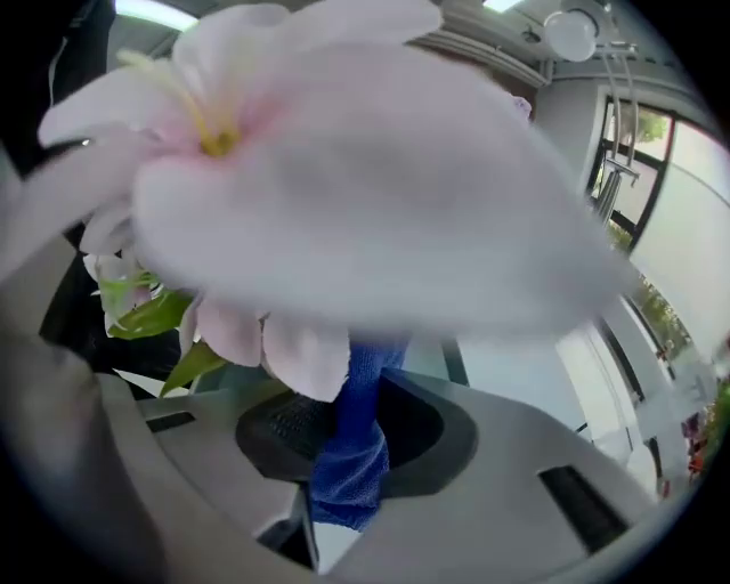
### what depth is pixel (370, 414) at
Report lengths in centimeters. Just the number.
8.7

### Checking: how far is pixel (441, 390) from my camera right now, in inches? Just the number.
2.7

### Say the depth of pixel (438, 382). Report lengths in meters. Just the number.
0.077

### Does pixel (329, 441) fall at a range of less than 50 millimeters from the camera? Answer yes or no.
No

